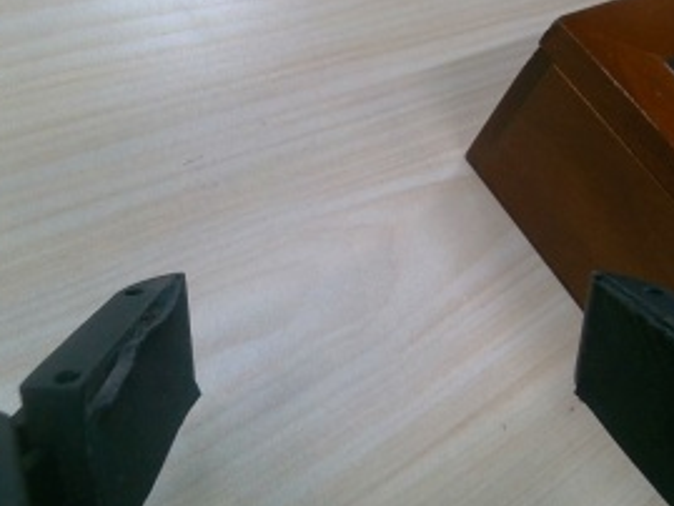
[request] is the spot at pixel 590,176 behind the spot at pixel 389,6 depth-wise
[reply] no
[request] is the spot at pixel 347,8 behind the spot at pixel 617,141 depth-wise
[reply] yes
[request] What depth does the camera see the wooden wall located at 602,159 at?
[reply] I'd estimate 0.155 m.
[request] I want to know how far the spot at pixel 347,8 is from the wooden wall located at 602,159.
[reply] Roughly 0.125 m in a straight line.
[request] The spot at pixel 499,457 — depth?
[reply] The spot at pixel 499,457 sits about 0.154 m away.
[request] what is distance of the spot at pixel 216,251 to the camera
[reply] Its depth is about 0.164 m.
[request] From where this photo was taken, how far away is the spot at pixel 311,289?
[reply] 0.165 m or so.
